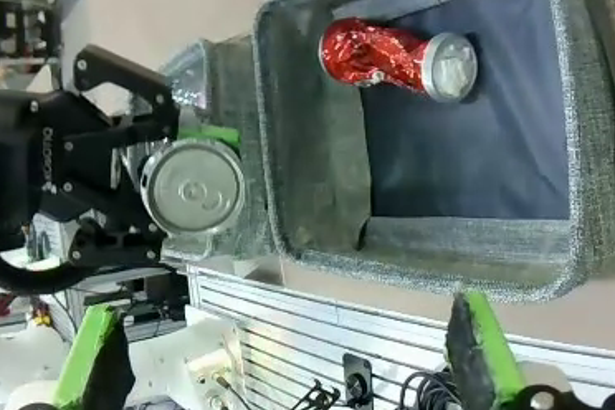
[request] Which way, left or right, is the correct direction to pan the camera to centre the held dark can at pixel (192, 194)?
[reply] Left.
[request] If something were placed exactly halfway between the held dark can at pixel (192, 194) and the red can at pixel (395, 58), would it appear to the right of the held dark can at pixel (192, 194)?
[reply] Yes.
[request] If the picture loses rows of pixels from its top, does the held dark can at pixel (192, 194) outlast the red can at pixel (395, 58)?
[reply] Yes.
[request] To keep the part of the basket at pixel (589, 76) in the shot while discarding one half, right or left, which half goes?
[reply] Left.
